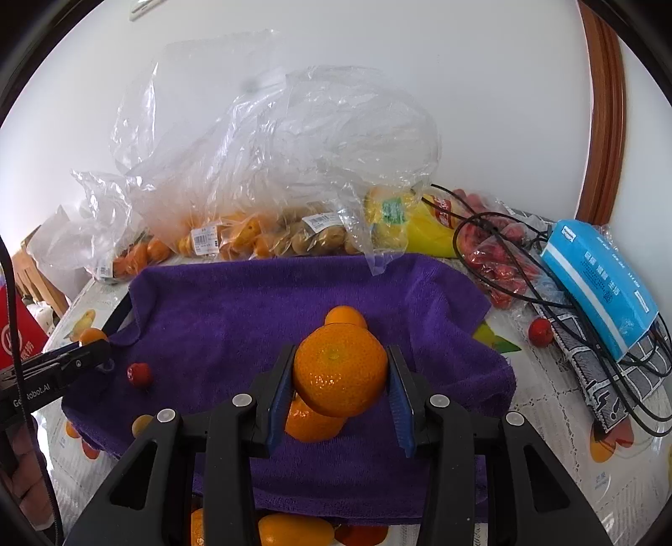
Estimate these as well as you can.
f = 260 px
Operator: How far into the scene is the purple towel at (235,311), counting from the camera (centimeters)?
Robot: About 24cm.
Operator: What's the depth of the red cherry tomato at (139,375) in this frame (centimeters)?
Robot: About 16cm.
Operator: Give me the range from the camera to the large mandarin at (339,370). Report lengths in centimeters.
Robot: About 9cm.
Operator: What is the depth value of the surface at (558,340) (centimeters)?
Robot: About 17cm.
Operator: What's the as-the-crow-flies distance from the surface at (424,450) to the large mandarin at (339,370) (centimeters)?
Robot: About 4cm.
